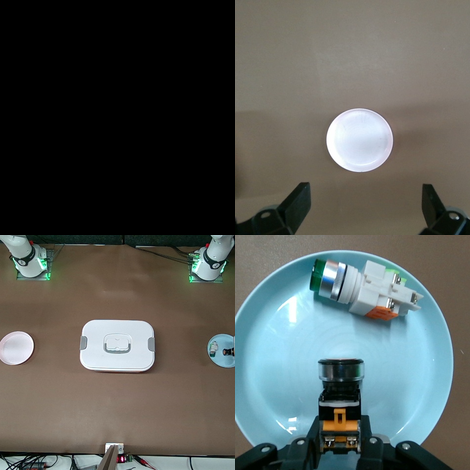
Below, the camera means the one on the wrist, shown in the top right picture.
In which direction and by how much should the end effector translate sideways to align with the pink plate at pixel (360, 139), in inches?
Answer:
1.8 in to the left
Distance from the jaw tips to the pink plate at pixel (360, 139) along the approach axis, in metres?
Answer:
approx. 0.384 m
